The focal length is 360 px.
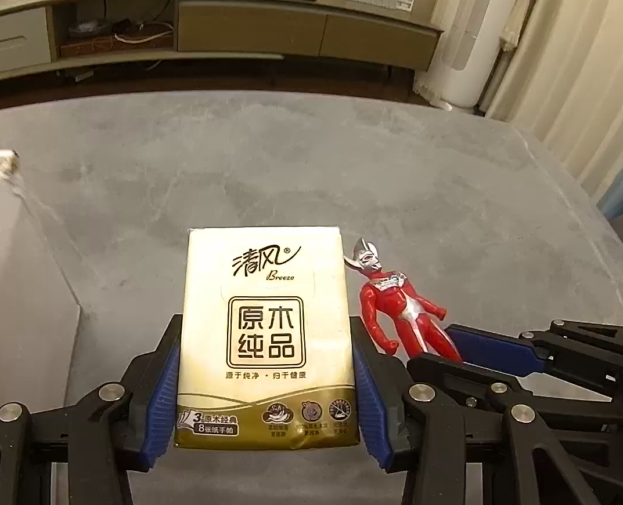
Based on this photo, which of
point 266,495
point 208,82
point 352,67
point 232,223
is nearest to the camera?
point 266,495

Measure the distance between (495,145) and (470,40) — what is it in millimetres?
1320

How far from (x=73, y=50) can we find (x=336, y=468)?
150.7cm

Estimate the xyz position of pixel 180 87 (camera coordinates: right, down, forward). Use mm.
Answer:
(-504, -651, 1232)

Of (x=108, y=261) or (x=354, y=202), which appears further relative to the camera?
(x=354, y=202)

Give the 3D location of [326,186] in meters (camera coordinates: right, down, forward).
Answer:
(0.014, -0.060, 0.323)

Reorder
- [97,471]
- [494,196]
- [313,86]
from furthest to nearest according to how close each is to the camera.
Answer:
[313,86] > [494,196] > [97,471]

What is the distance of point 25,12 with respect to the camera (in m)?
0.730

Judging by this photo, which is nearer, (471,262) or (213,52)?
(471,262)

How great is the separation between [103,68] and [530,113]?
210.4cm

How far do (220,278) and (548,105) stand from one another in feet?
6.425

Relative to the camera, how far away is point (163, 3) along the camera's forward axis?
1.164 metres

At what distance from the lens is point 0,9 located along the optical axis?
67.1 cm

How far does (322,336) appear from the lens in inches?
4.14

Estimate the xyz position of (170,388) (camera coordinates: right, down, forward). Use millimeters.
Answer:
(-37, 38, 87)

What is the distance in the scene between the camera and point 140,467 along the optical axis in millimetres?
62

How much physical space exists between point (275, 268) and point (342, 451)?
0.131 m

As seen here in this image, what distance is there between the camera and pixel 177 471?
0.152 metres

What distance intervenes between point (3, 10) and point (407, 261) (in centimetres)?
148.9

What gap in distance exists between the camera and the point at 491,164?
0.443m

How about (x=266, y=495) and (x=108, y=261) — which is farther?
(x=108, y=261)

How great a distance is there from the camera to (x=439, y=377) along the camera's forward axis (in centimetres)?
14.7

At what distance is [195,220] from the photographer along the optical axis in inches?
10.29
